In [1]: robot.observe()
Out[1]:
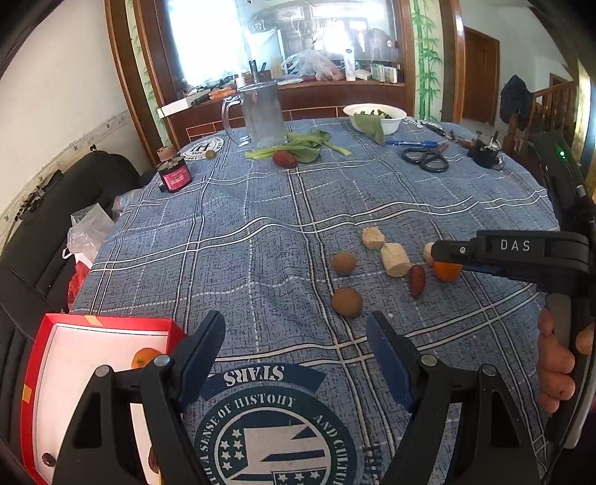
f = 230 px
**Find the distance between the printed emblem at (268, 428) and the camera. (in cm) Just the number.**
12.9

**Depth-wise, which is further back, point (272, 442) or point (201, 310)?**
point (201, 310)

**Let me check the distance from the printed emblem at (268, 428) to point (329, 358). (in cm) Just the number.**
7.2

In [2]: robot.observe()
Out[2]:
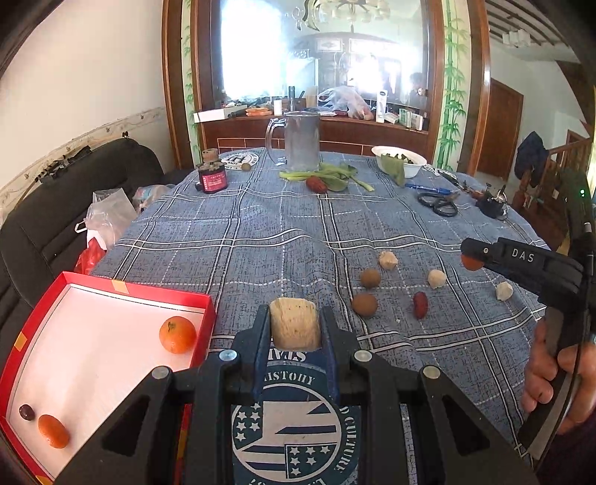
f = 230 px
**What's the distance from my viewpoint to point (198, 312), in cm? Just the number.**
21.2

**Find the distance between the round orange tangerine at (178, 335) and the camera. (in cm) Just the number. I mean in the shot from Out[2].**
16.6

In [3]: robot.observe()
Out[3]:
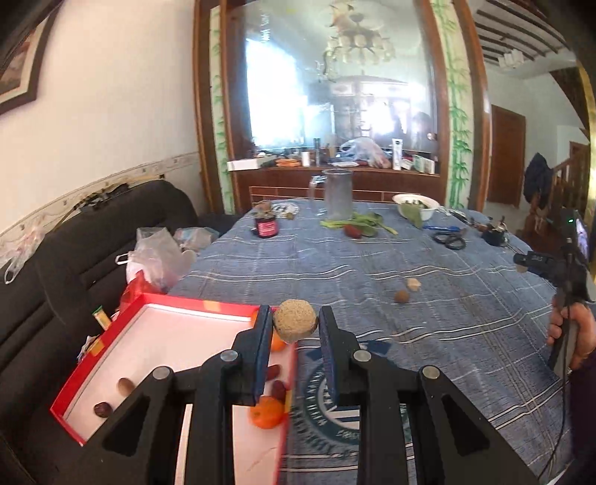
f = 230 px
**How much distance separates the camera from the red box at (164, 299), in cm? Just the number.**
31.8

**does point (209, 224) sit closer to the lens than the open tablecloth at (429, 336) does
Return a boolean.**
False

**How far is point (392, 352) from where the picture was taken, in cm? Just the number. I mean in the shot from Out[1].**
7.7

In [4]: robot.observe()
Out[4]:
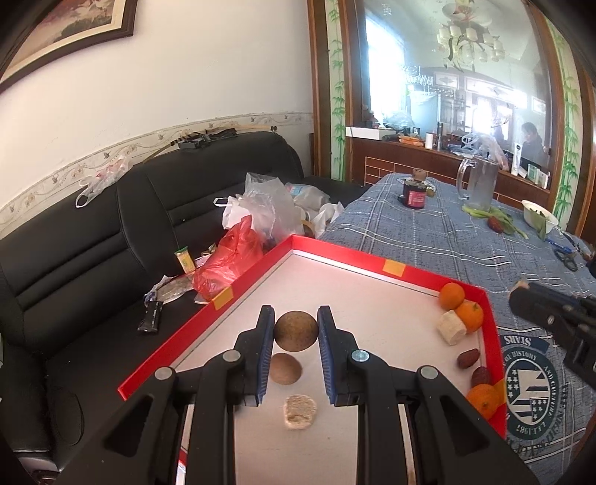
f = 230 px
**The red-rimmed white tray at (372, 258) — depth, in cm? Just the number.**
25.8

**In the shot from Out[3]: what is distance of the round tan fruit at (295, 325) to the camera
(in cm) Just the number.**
11.5

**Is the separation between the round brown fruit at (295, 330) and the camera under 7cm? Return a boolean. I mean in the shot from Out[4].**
False

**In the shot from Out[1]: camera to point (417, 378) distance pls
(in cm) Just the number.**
6.3

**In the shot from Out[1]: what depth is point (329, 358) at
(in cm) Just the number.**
16.0

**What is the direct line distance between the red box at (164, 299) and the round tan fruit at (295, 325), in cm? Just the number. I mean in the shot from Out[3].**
29.3

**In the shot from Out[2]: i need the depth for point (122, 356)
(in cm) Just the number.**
16.0

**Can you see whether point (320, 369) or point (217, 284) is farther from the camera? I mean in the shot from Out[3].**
point (217, 284)

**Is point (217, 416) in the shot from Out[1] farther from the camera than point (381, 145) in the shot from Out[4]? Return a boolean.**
False

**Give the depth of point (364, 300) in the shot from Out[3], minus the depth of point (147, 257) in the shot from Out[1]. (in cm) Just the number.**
6.1

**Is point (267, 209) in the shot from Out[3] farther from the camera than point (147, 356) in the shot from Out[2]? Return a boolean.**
True

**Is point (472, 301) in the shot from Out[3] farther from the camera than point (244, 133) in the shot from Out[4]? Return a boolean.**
False

